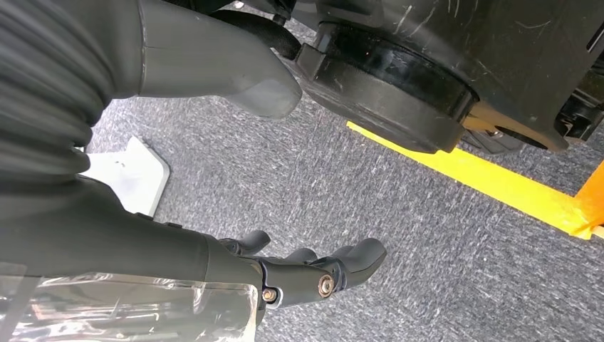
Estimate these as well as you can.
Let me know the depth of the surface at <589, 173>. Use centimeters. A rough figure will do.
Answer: Approx. 50 cm.
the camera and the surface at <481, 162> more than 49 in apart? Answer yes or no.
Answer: No.
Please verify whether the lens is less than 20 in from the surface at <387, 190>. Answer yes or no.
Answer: No.
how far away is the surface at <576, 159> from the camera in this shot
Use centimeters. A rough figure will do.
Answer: Approx. 51 cm.
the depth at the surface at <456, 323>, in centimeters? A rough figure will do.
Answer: Approx. 60 cm.
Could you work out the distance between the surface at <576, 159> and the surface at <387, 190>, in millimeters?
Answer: Approx. 327 mm.
